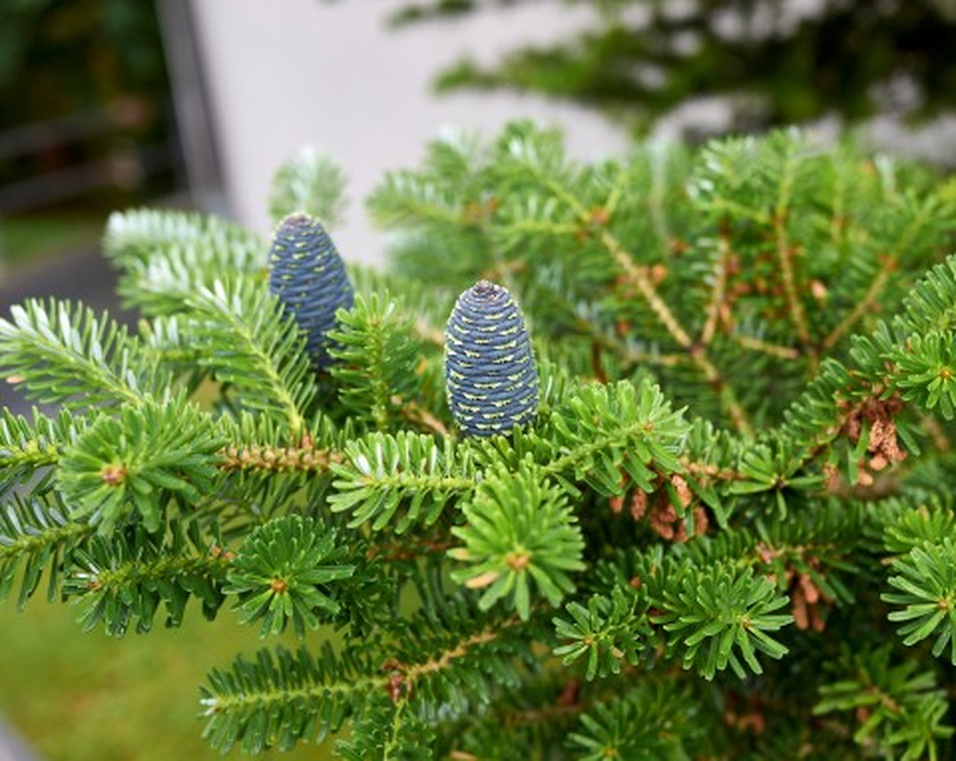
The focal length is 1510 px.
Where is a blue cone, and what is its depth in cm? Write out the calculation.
Pixel: (488, 363)
Edges: (480, 281), (496, 433)
Apparent span = √((496 - 480)² + (433 - 281)²) = 153 px
Real span ≈ 4.9 cm
Depth = focal length × real span / apparent span = 1510 × 4.9 / 153 = 48.4 cm
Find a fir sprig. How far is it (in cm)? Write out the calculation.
Pixel: (518, 540)
Edges: (516, 473), (522, 618)
Apparent span = √((522 - 516)² + (618 - 473)²) = 145 px
Real span ≈ 4.2 cm
Depth = focal length × real span / apparent span = 1510 × 4.2 / 145 = 43.7 cm
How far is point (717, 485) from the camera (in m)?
0.525
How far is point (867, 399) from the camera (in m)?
0.504
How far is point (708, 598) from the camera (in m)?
0.481
